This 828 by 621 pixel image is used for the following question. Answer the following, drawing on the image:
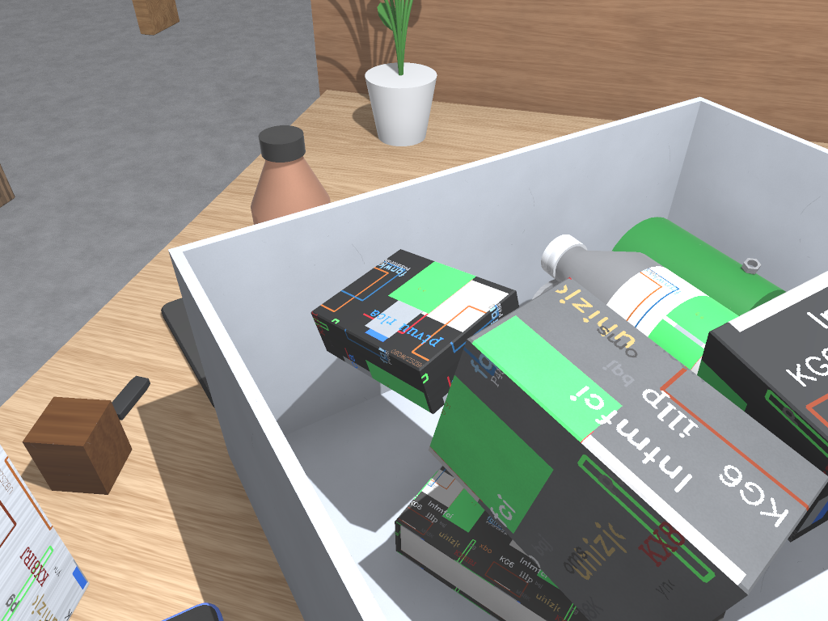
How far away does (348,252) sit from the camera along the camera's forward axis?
1.287ft

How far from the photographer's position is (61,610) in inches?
13.78

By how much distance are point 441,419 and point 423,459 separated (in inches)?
6.94

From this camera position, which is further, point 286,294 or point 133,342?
point 133,342

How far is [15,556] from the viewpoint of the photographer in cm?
31.1

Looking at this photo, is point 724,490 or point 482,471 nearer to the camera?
point 724,490

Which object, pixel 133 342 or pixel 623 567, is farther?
pixel 133 342

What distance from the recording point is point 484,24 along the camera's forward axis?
84.0cm

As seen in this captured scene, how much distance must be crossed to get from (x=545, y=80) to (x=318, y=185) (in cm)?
51.7

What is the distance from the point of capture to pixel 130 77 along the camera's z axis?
2715 millimetres

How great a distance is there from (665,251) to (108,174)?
1998 mm

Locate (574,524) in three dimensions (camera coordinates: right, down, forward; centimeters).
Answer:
(5.7, 7.6, 23.2)

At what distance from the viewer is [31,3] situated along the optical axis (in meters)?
3.593

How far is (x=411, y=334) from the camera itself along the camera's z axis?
1.001 ft

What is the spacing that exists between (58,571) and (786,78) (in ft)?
2.886

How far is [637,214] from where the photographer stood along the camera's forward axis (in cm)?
52.6

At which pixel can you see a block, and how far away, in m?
[78, 445], 0.390 m

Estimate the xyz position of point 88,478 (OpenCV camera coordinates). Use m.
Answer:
(-0.206, 0.106, 0.410)
